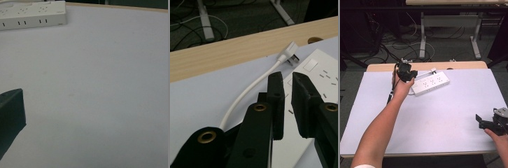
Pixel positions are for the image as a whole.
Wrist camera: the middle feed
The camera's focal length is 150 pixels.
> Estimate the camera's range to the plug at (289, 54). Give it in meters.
Its depth is about 0.259 meters.
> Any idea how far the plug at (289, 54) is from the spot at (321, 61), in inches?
The distance is about 2.3 inches.
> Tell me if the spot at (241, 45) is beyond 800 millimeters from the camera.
No.
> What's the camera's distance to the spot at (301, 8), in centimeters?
About 163.7 centimeters from the camera.
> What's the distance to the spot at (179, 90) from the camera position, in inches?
It's 10.2 inches away.
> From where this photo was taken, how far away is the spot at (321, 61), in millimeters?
I'd say 255 millimeters.
